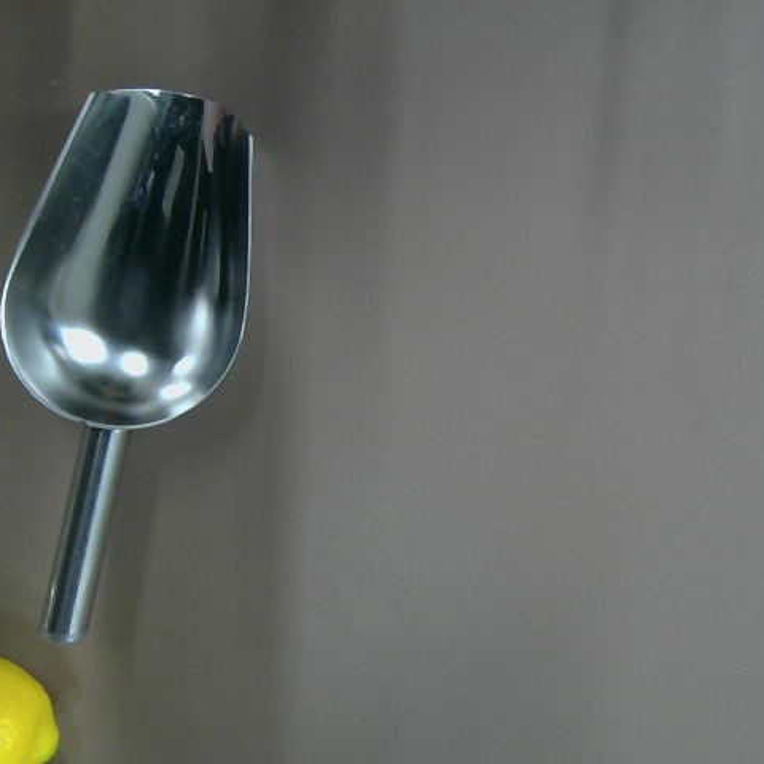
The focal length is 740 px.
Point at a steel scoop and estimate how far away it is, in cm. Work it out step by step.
Position in the image: (131, 261)
Opposite edges: (0, 312), (201, 401)
Apparent size = √((201 − 0)² + (401 − 312)²) = 220 px
Real size ≈ 8.7 cm
Depth = focal length × real size ÷ apparent size = 740 × 8.7 ÷ 220 = 29.3 cm
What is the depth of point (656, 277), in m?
0.36
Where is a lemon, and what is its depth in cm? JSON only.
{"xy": [2, 726], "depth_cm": 33.0}
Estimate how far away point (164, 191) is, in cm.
31.9
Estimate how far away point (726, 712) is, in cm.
40.0
